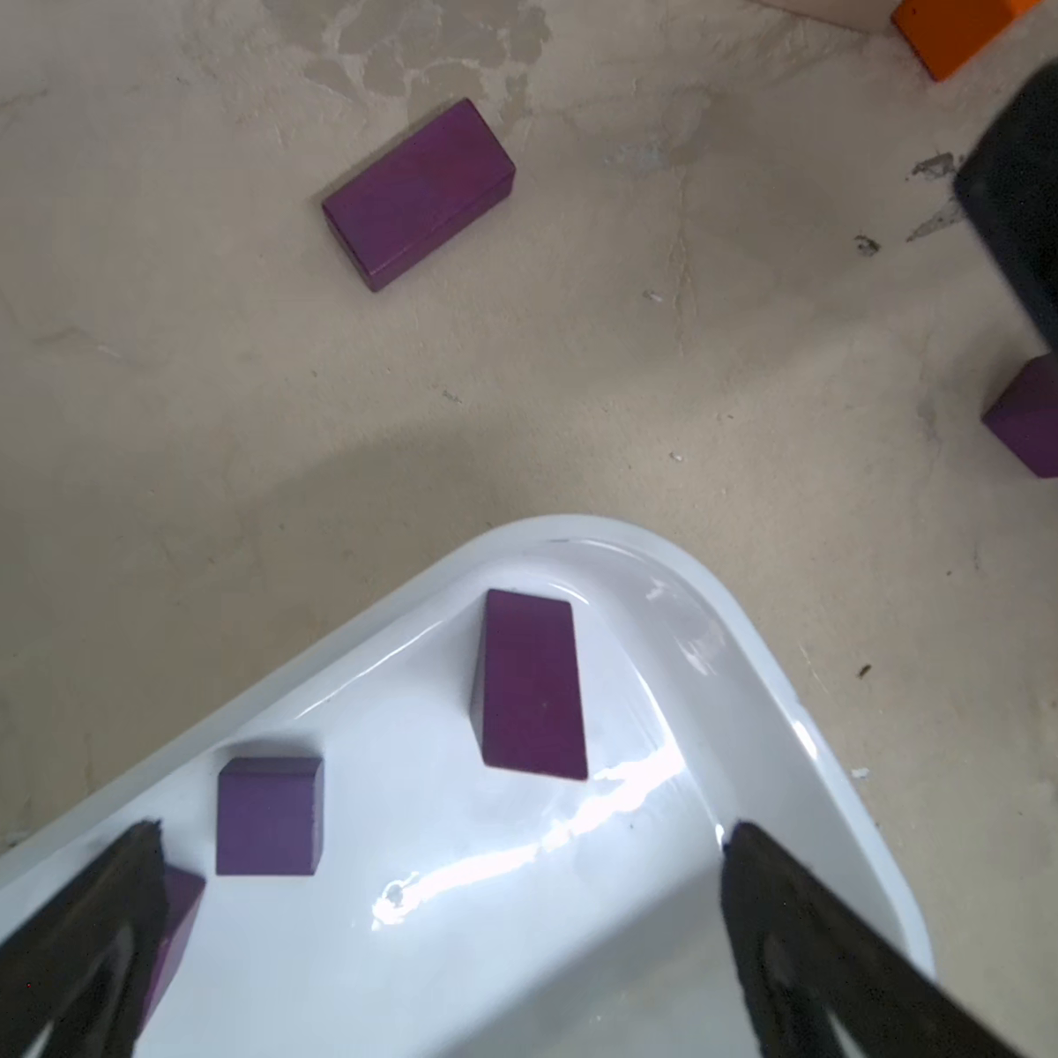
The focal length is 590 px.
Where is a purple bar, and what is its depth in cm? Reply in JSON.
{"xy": [1036, 416], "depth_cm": 18.9}
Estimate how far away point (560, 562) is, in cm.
19.7
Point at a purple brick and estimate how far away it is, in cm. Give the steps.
Position in the image: (443, 178)
Opposite edges: (345, 249), (496, 138)
Size in pixels = √((496 − 345)² + (249 − 138)²) = 187 px
True size ≈ 6.0 cm
Distance = focal length × true size / size in pixels = 590 × 6.0 / 187 = 18.9 cm
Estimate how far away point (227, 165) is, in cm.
20.6
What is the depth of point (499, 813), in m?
0.198
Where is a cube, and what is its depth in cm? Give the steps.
Position in the image: (531, 733)
Opposite edges: (515, 593), (533, 773)
Size in pixels = √((533 − 515)² + (773 − 593)²) = 181 px
True size ≈ 5.4 cm
Distance = focal length × true size / size in pixels = 590 × 5.4 / 181 = 17.6 cm
